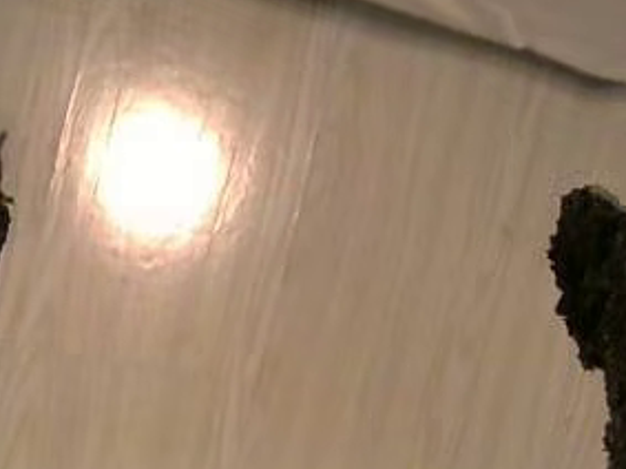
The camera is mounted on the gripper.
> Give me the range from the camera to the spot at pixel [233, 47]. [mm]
649 millimeters.
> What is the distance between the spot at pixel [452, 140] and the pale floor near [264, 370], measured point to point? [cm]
23.9 centimeters.
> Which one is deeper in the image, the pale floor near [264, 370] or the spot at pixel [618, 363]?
The pale floor near [264, 370].
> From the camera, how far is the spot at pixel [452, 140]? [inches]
28.9 inches.
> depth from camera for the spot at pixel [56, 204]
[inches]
24.7 inches.
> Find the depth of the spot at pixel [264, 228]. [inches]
27.1 inches.
